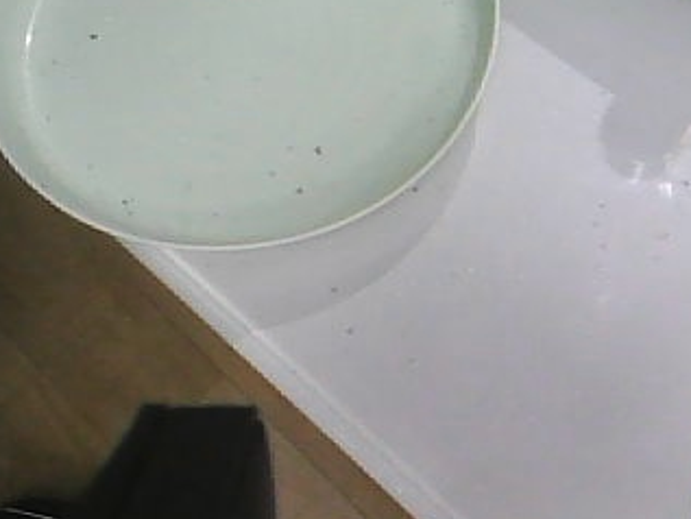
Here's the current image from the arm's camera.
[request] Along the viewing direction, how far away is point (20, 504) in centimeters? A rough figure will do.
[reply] 113 centimeters
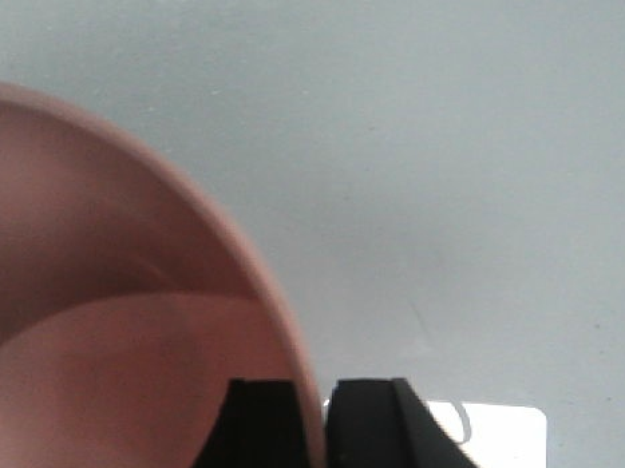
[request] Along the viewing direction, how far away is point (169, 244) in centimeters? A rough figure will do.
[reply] 16 centimeters
